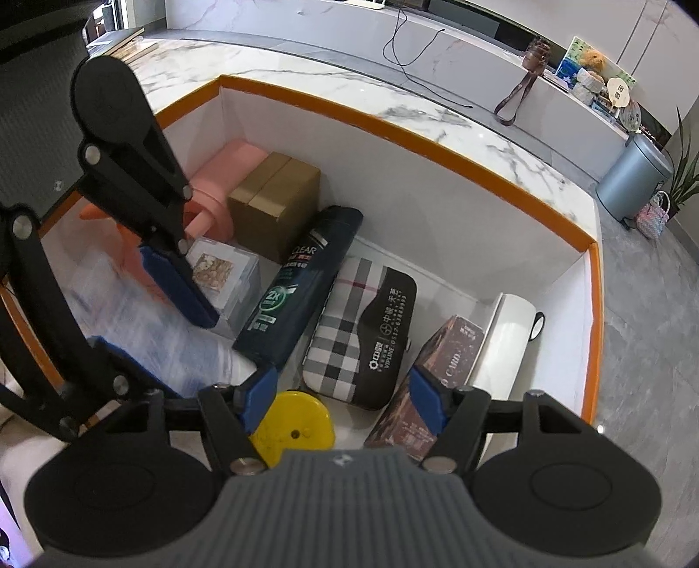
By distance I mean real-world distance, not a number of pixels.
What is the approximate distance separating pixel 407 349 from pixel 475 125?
1.298ft

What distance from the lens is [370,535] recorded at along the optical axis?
0.037 m

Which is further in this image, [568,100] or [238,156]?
[568,100]

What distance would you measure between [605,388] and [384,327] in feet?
2.937

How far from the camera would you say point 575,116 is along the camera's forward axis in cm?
109.7

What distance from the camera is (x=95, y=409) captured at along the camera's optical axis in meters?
0.084

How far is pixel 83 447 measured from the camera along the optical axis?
48 mm

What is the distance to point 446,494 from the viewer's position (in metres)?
0.044

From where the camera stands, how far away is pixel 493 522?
0.038 m

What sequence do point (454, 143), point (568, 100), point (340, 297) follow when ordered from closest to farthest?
1. point (340, 297)
2. point (454, 143)
3. point (568, 100)

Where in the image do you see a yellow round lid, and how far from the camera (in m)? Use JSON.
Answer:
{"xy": [293, 428], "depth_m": 0.187}

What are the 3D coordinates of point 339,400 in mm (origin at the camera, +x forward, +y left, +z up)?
(206, 4, -69)

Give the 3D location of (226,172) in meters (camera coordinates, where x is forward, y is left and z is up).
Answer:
(0.231, 0.093, 0.094)

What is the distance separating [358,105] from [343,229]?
0.873 ft

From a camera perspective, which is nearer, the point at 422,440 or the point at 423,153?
the point at 422,440

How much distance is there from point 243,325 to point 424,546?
0.686 feet

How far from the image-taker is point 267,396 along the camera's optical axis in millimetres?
114

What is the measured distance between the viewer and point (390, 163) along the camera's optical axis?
8.02 inches

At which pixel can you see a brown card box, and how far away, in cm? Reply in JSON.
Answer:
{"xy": [441, 350], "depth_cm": 18.4}
